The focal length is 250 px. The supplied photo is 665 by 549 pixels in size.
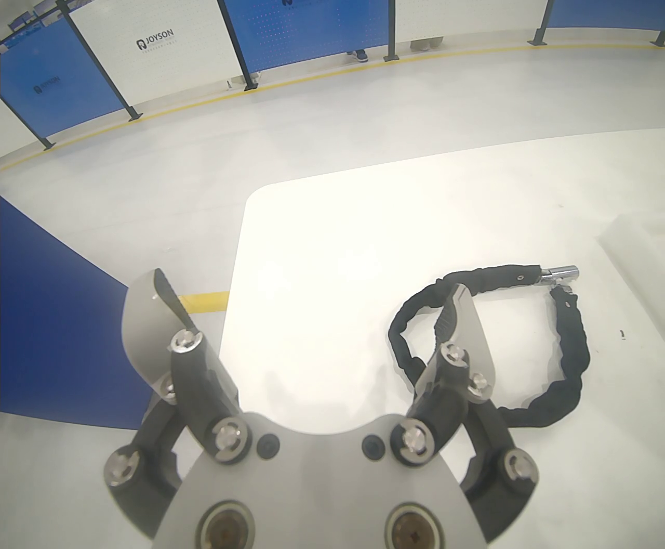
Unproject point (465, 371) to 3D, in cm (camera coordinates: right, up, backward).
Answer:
(4.7, -3.2, -8.0)

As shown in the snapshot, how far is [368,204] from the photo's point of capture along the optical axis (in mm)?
436

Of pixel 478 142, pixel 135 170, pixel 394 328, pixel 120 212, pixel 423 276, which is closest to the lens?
pixel 394 328

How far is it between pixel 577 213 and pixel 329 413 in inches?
18.05

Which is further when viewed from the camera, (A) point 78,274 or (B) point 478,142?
(B) point 478,142

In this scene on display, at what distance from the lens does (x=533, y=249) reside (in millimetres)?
333

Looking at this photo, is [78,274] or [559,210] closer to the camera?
[559,210]

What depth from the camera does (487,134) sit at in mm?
1519

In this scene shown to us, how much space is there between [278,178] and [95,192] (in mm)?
1633

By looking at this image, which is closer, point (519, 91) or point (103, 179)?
point (519, 91)

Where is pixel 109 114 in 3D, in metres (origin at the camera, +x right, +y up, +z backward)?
(-2.545, 1.904, -2.757)

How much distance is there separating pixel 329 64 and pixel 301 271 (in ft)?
10.073

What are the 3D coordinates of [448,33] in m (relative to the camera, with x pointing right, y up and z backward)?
(1.193, 2.283, -2.178)

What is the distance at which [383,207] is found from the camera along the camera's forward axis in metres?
0.425

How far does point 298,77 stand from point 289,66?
21.2 centimetres

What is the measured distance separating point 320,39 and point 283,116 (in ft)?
3.146

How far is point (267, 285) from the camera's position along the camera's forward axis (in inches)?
15.09

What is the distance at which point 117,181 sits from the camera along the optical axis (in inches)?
78.06

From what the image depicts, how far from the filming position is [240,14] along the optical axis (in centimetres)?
205.5

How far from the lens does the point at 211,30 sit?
2146 mm

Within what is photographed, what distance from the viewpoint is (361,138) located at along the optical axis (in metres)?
1.714

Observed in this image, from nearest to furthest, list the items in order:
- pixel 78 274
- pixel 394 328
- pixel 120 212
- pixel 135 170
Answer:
1. pixel 394 328
2. pixel 78 274
3. pixel 120 212
4. pixel 135 170

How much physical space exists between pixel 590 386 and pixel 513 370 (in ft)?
0.252
